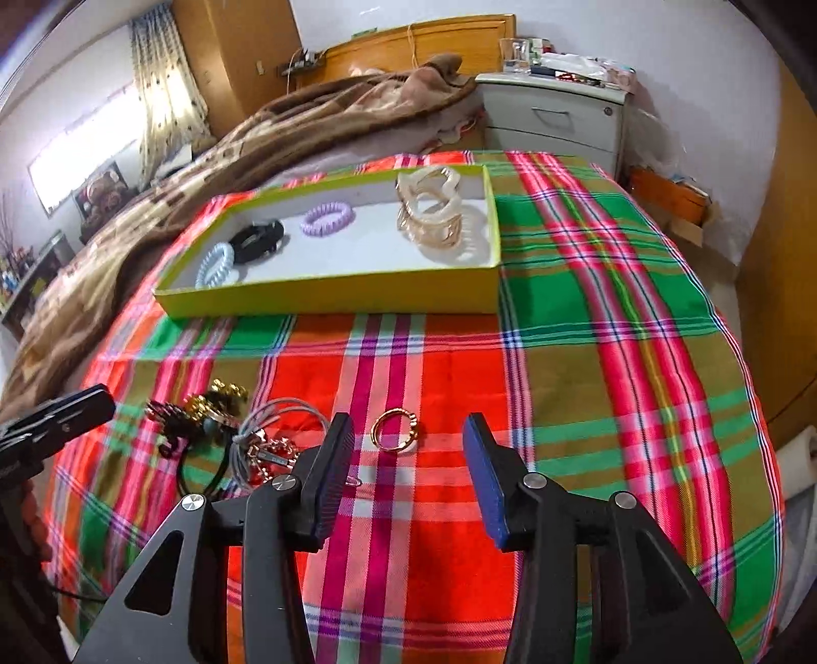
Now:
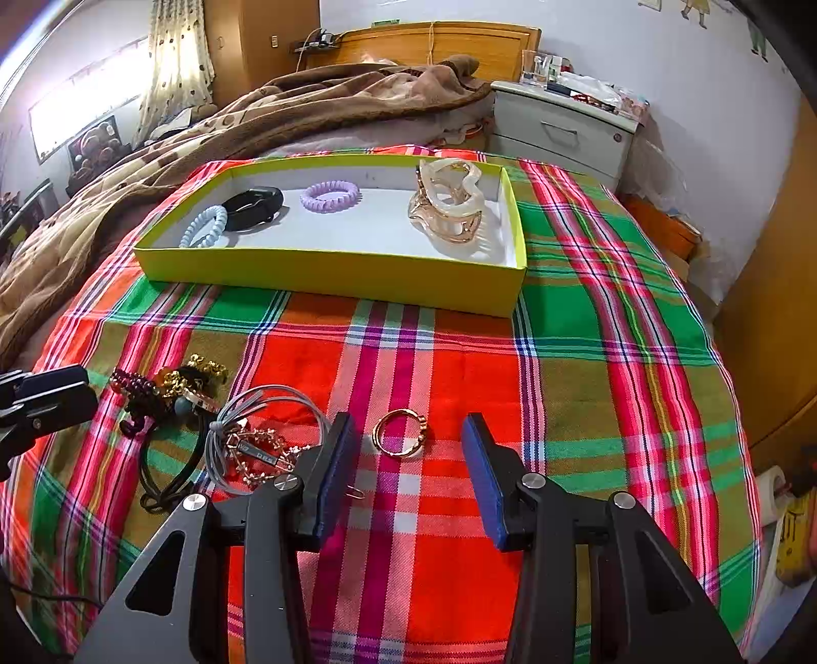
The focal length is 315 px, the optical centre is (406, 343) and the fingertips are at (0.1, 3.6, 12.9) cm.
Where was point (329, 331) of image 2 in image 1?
[330, 346]
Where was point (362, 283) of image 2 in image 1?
[357, 300]
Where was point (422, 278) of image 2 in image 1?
[409, 288]
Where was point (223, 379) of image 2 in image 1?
[244, 399]
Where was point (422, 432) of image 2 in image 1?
[413, 427]
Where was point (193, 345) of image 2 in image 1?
[216, 373]
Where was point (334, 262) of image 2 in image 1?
[331, 285]
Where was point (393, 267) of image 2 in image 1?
[382, 282]
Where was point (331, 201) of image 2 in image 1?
[327, 225]
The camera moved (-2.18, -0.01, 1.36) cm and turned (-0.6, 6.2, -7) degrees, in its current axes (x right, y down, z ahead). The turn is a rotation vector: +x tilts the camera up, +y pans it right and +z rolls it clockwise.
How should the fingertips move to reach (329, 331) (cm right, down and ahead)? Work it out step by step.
Same point in image 1: (330, 346)
Lens distortion: small
Without the rotation = (330, 346) rotated by (0.6, -6.2, 7) degrees = (293, 331)
Parallax in x = 293 - 329 = -36 px
Pixels from centre = 293 - 406 = -113 px
Depth = (focal length * move right - pixels from centre * move ahead) / parallax = (315 * (-2.18) - (-113) * 1.36) / (-36) = (-686.7 - (-153.68)) / (-36) = -533.02 / (-36) = 14.8 cm
Right of the camera = (x - centre x) * depth / focal length = (329 - 406) * 14.8 / 315 = -3.6 cm
Down from the camera = (y - centre y) * depth / focal length = (331 - 343) * 14.8 / 315 = -0.6 cm
From the fingertips = (right, down, depth) - fingertips = (-3.6, -0.6, 14.8) - (0.1, 3.6, 12.9) = (-3.7, -4.2, 1.9) cm
Between the fingers? no
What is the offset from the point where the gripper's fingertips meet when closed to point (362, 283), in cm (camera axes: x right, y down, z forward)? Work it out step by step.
Same point in image 1: (357, 300)
Lens distortion: small
Without the rotation = (357, 300) rotated by (0.6, -6.2, 7) degrees = (327, 288)
Parallax in x = 327 - 362 = -35 px
Pixels from centre = 327 - 406 = -79 px
Depth = (focal length * move right - pixels from centre * move ahead) / parallax = (315 * (-2.18) - (-79) * 1.36) / (-35) = (-686.7 - (-107.44)) / (-35) = -579.26 / (-35) = 16.6 cm
Right of the camera = (x - centre x) * depth / focal length = (362 - 406) * 16.6 / 315 = -2.3 cm
Down from the camera = (y - centre y) * depth / focal length = (283 - 343) * 16.6 / 315 = -3.2 cm
From the fingertips = (right, down, depth) - fingertips = (-2.3, -3.2, 16.6) - (0.1, 3.6, 12.9) = (-2.4, -6.8, 3.7) cm
Between the fingers? no
